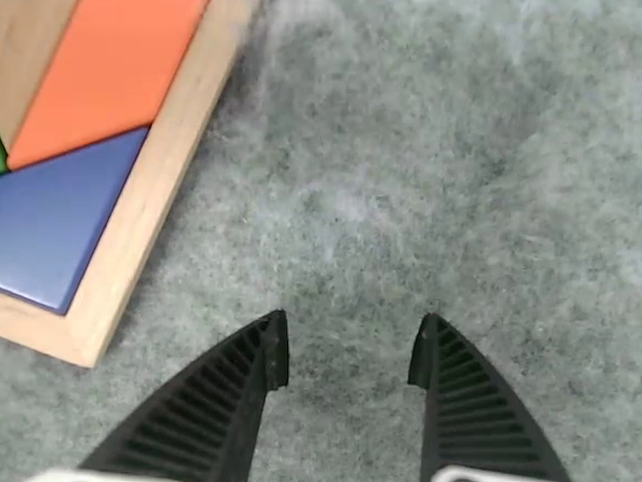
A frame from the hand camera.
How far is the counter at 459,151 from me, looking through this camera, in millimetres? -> About 141 mm.
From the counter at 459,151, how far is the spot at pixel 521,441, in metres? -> About 0.082 m.
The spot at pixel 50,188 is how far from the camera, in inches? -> About 4.5 in.
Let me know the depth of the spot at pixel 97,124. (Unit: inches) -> About 4.6 in.
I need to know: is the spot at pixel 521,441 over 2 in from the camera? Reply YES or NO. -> YES.
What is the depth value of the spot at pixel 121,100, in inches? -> About 4.6 in.
